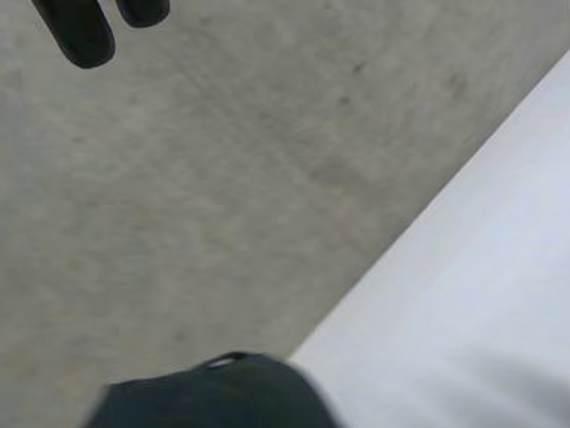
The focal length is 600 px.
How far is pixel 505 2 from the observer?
0.704m

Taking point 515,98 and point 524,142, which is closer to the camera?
point 524,142

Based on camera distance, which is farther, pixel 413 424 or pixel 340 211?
pixel 340 211

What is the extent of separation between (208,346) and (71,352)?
13.7cm

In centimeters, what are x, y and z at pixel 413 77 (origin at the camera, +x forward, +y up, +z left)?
(68.3, 15.9, -14.9)

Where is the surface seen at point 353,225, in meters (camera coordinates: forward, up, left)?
(0.670, -0.012, -0.077)

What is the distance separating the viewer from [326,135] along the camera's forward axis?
0.665 meters

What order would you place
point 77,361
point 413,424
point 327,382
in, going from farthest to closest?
point 77,361, point 327,382, point 413,424

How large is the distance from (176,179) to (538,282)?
395 mm

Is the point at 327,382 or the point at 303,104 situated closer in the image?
the point at 327,382

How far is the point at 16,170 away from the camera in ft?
2.004

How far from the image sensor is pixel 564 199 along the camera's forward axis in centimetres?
41.0

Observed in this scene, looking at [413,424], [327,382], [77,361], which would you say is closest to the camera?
[413,424]

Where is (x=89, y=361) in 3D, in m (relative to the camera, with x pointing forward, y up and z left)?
(0.622, -0.148, 0.197)

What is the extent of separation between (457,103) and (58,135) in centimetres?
44.2

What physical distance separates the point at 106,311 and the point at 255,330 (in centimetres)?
15.5

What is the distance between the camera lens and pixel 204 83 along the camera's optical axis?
0.643 metres

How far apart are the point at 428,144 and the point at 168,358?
0.371 m

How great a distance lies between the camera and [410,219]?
681mm

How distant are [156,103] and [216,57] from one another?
0.266 feet

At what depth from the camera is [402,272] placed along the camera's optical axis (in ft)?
1.871

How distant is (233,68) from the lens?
2.127 feet

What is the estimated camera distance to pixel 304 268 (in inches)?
25.99
